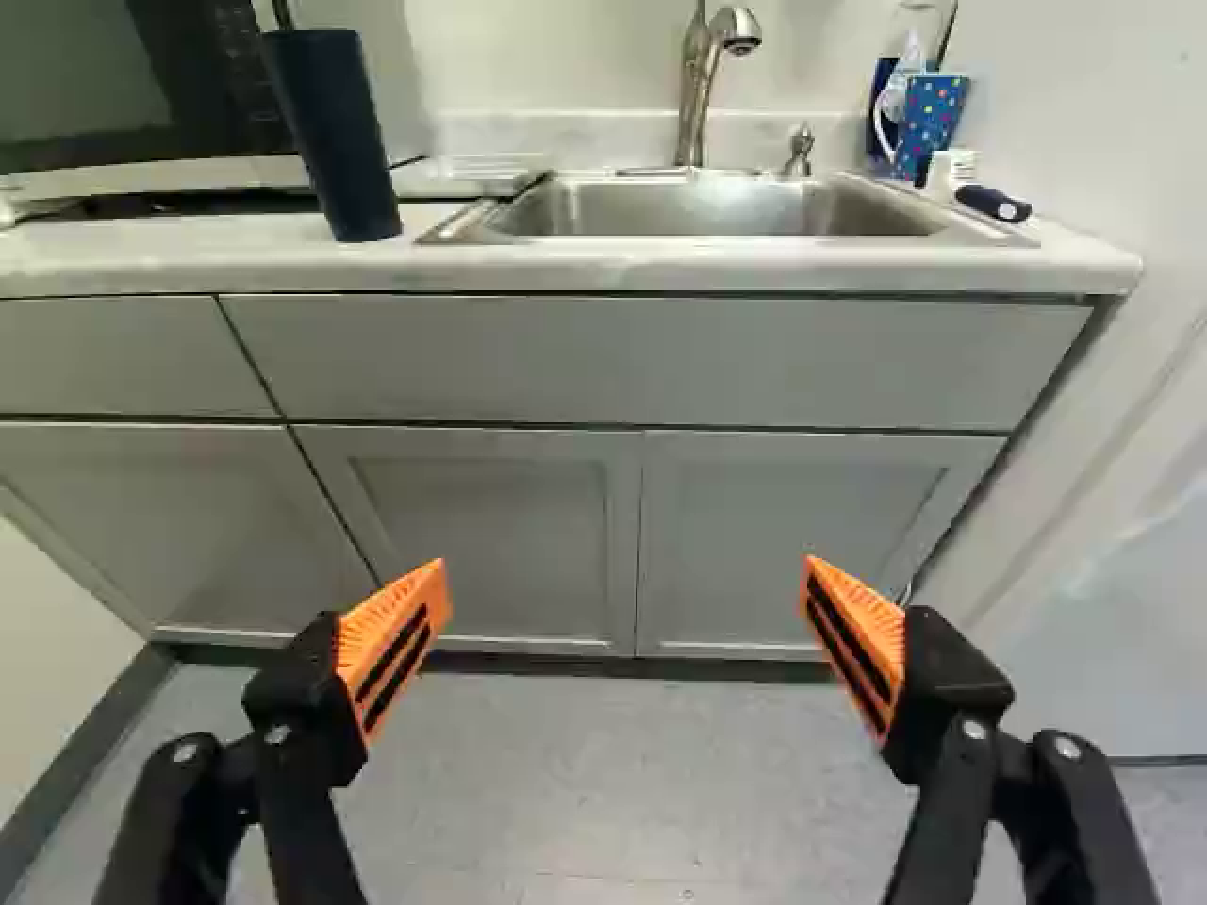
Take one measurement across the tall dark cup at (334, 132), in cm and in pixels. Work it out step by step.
True span ≈ 7.7 cm
Edges: (295, 142), (378, 123)
Apparent span = √((378 − 295)² + (142 − 123)²) = 85 px
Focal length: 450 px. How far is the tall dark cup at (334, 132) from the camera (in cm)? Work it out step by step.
Distance from the camera = focal length × true span ÷ apparent span = 450 × 7.7 ÷ 85 = 40.8 cm
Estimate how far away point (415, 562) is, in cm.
75.0
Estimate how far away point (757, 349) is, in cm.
47.9
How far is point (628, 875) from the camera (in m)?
0.69
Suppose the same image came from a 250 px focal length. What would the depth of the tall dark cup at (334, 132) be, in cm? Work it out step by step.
Distance from the camera = focal length × true span ÷ apparent span = 250 × 7.7 ÷ 85 = 22.6 cm
